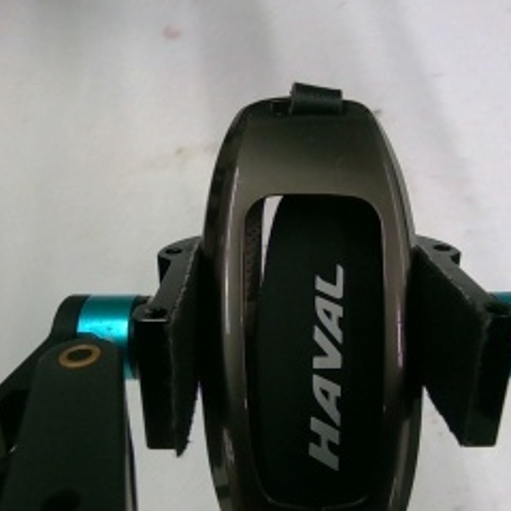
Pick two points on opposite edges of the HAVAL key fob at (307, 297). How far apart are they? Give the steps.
Real span: about 3.3 cm
Edges: (201, 297), (405, 297)
Span in pixels = 405 - 201 = 204 px
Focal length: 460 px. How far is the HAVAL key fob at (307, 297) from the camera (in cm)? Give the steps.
Distance from the camera = focal length * real span / span in pixels = 460 * 3.3 / 204 = 7.4 cm
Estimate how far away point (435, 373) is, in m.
0.074
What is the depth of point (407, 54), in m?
0.303
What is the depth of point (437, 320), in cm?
7.4
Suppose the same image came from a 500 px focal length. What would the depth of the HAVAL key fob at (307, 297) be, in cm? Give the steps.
Distance from the camera = focal length * real span / span in pixels = 500 * 3.3 / 204 = 8.1 cm
